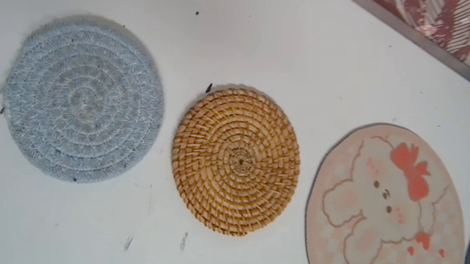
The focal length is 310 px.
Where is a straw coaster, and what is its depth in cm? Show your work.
Position in the image: (235, 146)
Edges: (199, 101), (273, 219)
Apparent span = √((273 - 199)² + (219 - 101)²) = 139 px
True span ≈ 10.6 cm
Depth = focal length × true span / apparent span = 310 × 10.6 / 139 = 23.6 cm
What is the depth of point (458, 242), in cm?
30.2
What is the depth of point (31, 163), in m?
0.206
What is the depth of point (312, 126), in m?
0.273
